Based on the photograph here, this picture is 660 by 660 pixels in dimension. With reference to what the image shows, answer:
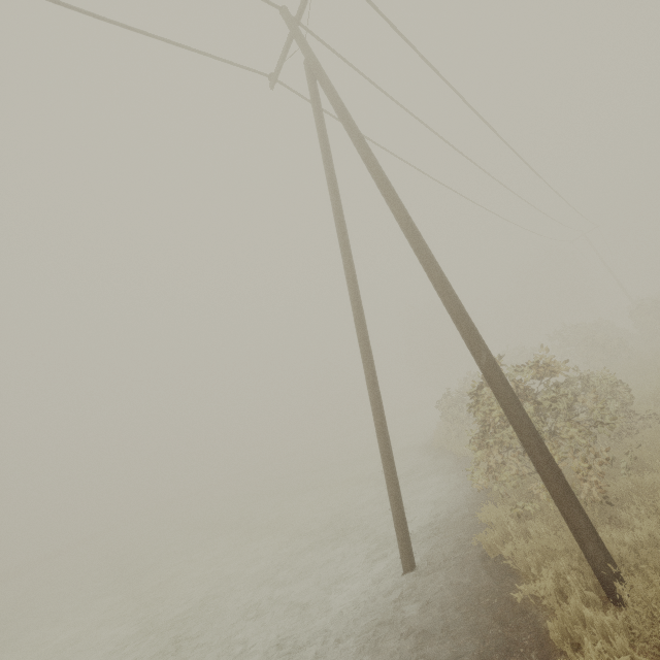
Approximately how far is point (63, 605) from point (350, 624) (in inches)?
793

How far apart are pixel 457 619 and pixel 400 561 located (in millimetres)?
2658

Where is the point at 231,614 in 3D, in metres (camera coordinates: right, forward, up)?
(-2.51, 8.41, -7.24)

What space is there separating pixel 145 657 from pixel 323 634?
5327 millimetres

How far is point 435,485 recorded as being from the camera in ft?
39.1

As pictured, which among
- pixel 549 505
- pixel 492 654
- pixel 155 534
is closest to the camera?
pixel 492 654

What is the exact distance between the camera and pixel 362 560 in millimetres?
8344

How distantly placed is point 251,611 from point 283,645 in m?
2.45

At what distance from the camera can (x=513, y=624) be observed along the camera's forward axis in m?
4.44

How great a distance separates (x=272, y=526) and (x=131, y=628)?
694 cm

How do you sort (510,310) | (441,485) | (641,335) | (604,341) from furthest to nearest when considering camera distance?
(510,310) > (641,335) > (604,341) > (441,485)

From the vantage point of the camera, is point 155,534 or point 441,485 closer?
point 441,485

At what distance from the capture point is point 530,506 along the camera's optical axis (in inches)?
263

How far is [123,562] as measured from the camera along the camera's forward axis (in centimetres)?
2366

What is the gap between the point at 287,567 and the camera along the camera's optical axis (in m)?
10.0

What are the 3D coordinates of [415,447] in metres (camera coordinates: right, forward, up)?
(5.56, 21.55, -7.64)

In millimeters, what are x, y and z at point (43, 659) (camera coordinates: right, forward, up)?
(-9160, 10562, -10546)

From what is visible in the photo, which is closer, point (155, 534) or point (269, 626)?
point (269, 626)

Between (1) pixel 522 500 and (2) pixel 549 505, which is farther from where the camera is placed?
(1) pixel 522 500

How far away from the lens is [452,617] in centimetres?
505

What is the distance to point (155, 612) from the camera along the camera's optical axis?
10.9 m

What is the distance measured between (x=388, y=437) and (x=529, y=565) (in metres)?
2.95
